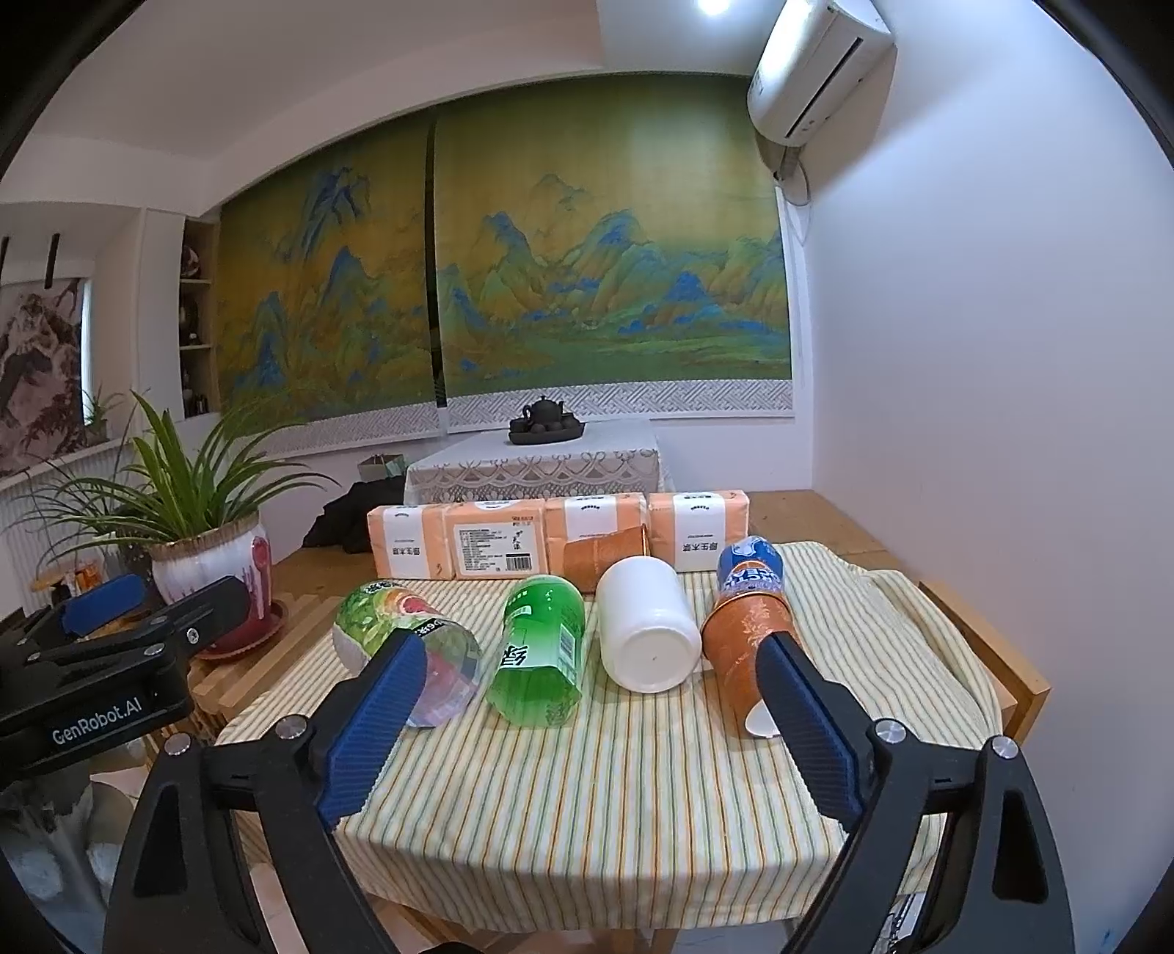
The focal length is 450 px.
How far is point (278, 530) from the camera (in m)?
2.16
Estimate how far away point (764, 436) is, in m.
1.82
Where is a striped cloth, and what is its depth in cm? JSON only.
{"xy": [642, 813], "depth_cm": 21.4}
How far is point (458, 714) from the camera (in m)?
0.30
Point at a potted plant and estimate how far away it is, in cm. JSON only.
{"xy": [221, 485], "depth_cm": 38.4}
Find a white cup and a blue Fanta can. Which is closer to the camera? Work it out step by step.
White cup: at (650, 637), depth ≈ 29.8 cm
Blue Fanta can: at (748, 564), depth ≈ 37.7 cm
Comparison: 29.8 < 37.7
Answer: white cup
